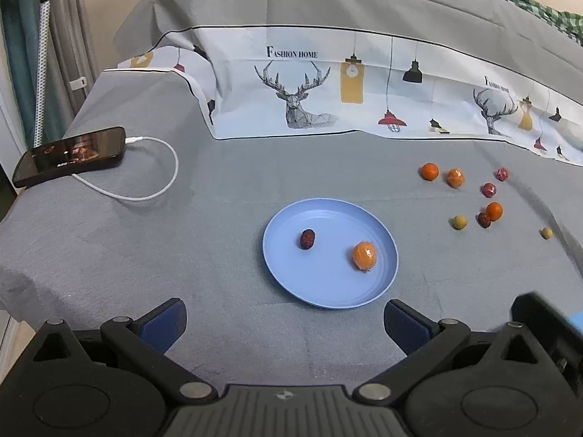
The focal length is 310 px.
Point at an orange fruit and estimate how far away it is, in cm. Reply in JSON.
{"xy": [364, 256], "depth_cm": 42.1}
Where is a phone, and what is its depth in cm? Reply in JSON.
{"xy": [71, 156], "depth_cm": 30.0}
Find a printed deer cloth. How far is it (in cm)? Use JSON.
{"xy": [337, 90], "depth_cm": 71.2}
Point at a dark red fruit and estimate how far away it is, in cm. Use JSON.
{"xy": [307, 238], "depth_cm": 44.5}
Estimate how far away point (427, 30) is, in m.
0.603
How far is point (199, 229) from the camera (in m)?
0.435
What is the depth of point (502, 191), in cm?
58.3
